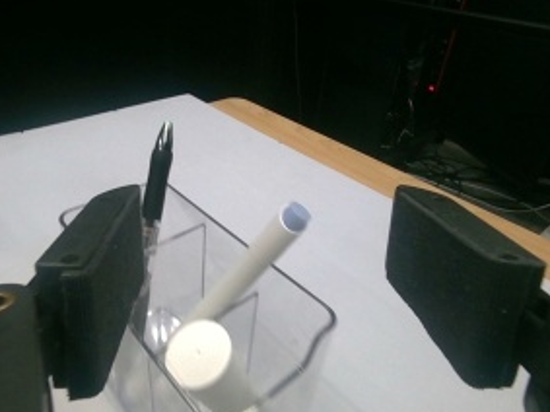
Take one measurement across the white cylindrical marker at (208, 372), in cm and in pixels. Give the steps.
Real size ~ 2.1 cm
Endpoints: (190, 391), (232, 349)
Size in the image = sqrt((232 - 190)**2 + (391 - 349)**2) = 59 px
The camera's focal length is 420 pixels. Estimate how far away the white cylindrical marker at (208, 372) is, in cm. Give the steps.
Distance from the camera = focal length * real size / size in the image = 420 * 2.1 / 59 = 14.9 cm
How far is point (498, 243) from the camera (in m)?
0.073
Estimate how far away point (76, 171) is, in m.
0.440
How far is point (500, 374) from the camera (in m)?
0.071
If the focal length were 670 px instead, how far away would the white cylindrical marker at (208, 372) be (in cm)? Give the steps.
Distance from the camera = focal length * real size / size in the image = 670 * 2.1 / 59 = 23.8 cm
